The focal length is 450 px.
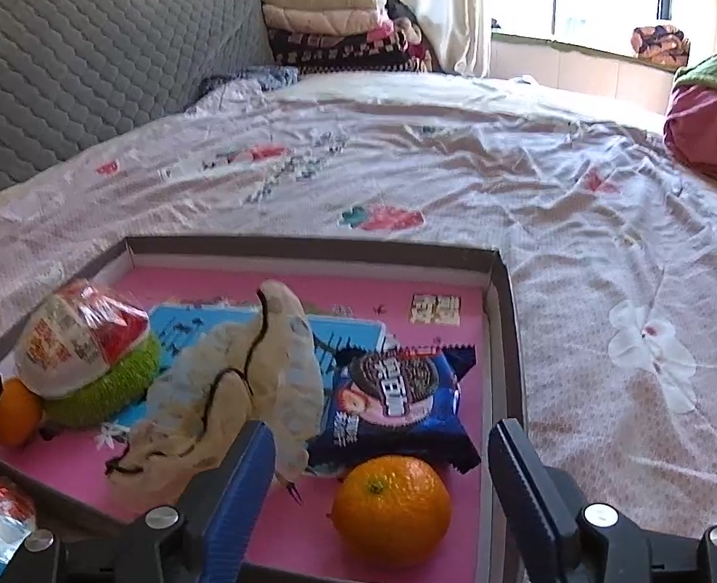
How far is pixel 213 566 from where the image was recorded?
0.07 metres

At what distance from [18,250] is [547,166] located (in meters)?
0.64

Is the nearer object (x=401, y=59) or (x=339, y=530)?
(x=339, y=530)

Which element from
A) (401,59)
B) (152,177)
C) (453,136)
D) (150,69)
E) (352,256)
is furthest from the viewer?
(401,59)

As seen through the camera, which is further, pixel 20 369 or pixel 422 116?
pixel 422 116

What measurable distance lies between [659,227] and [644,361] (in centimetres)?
23.9

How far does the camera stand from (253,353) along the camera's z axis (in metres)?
0.16

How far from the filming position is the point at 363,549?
127 millimetres

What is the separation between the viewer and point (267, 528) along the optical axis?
15.2 cm

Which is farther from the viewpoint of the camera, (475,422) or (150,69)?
(150,69)

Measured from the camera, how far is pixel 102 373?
0.660 ft

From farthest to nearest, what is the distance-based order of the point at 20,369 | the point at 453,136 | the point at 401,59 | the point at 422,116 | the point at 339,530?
1. the point at 401,59
2. the point at 422,116
3. the point at 453,136
4. the point at 20,369
5. the point at 339,530

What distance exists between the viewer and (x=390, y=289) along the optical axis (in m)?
0.30

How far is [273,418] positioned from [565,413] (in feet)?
0.47

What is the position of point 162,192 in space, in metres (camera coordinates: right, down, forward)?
(-0.233, -0.118, 0.484)

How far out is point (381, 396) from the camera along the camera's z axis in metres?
0.18

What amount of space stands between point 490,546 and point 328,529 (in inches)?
2.39

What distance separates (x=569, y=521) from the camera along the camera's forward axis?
67 millimetres

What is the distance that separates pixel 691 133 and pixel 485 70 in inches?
76.84

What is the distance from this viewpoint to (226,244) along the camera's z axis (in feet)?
1.08

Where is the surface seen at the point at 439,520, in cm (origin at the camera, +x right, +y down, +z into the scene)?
(2.5, 7.3, 12.7)

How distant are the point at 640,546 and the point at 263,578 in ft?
0.35

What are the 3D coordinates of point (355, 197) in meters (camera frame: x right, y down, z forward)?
(-0.004, -0.097, 0.453)
